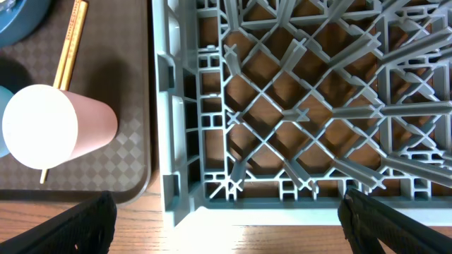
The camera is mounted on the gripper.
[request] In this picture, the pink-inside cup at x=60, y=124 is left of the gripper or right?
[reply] The pink-inside cup at x=60, y=124 is positioned to the gripper's left.
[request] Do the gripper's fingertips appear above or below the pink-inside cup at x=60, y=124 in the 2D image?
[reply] In the 2D image, the gripper's fingertips are below the pink-inside cup at x=60, y=124.
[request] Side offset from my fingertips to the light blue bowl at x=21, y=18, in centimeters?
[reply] Relative to the jaws, the side-to-side position of the light blue bowl at x=21, y=18 is 22.7 centimeters left.
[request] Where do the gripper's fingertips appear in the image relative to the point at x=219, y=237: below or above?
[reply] The gripper's fingertips appear above the point at x=219, y=237 in the image.
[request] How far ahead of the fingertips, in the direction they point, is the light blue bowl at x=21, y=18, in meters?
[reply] Looking down the gripper's axis, the fingertips are behind the light blue bowl at x=21, y=18 by 0.207 meters.
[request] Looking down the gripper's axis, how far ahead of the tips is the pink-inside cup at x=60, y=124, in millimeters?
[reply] The axial distance from the jaws to the pink-inside cup at x=60, y=124 is 112 millimeters.
